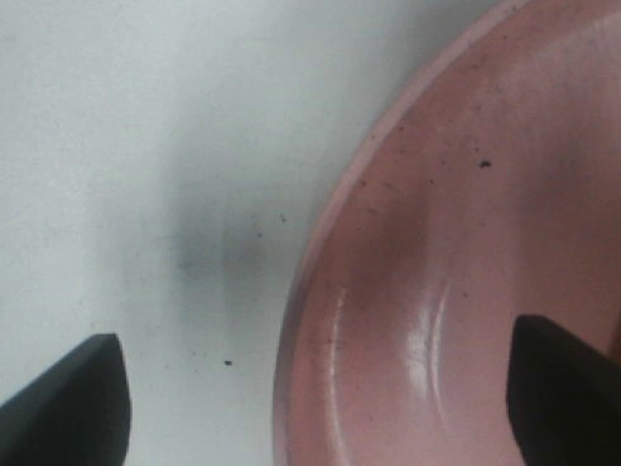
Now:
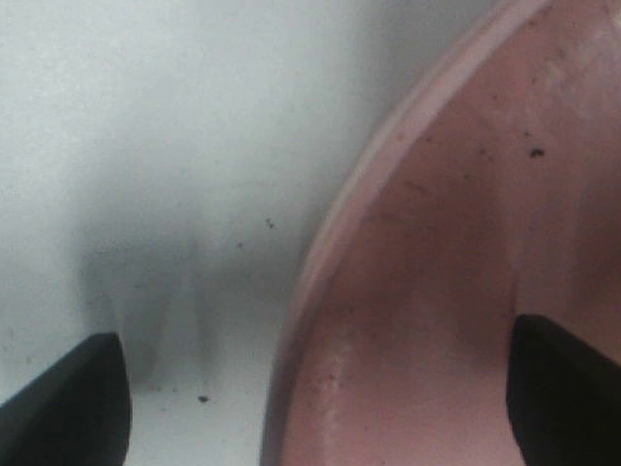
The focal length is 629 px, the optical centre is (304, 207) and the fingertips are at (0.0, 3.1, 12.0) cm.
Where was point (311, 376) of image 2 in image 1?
[312, 339]
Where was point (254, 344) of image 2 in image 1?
[267, 314]
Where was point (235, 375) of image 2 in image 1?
[252, 342]
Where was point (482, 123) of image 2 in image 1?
[439, 137]
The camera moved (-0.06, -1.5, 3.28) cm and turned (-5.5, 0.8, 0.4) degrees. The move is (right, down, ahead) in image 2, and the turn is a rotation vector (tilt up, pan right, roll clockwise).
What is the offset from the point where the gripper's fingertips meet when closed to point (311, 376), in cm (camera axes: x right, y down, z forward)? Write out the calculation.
Match in image 1: (312, 339)
Lens distortion: small
Corrected for the turn = (312, 339) rotated by (5.5, -0.8, -0.4) degrees = (304, 277)
Disparity in y = 277 - 376 = -99 px
Pixels from centre = 277 - 207 = 70 px
Depth = (focal length * move down - pixels from centre * move ahead) / disparity = (629 * (-1.5) - 70 * 3.28) / (-99) = (-943.5 - 229.6) / (-99) = -1173.1 / (-99) = 11.8 cm
Right of the camera = (x - centre x) * depth / focal length = (311 - 304) * 11.8 / 629 = 0.1 cm
Down from the camera = (y - centre y) * depth / focal length = (376 - 207) * 11.8 / 629 = 3.2 cm
From the fingertips = (right, down, depth) - fingertips = (0.1, 3.2, 11.8) - (0.0, 3.1, 12.0) = (0.1, 0.1, -0.2) cm
Between the fingers? yes
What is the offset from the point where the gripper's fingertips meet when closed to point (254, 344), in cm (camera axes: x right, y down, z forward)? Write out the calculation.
Match in image 1: (267, 314)
Lens distortion: small
Corrected for the turn = (267, 314) rotated by (5.5, -0.8, -0.4) degrees = (259, 253)
Disparity in y = 253 - 344 = -91 px
Pixels from centre = 253 - 207 = 46 px
Depth = (focal length * move down - pixels from centre * move ahead) / disparity = (629 * (-1.5) - 46 * 3.28) / (-91) = (-943.5 - 150.88) / (-91) = -1094.38 / (-91) = 12.0 cm
Right of the camera = (x - centre x) * depth / focal length = (254 - 304) * 12.0 / 629 = -1.0 cm
Down from the camera = (y - centre y) * depth / focal length = (344 - 207) * 12.0 / 629 = 2.6 cm
From the fingertips = (right, down, depth) - fingertips = (-1.0, 2.6, 12.0) - (0.0, 3.1, 12.0) = (-1.0, -0.5, 0.0) cm
Between the fingers? yes
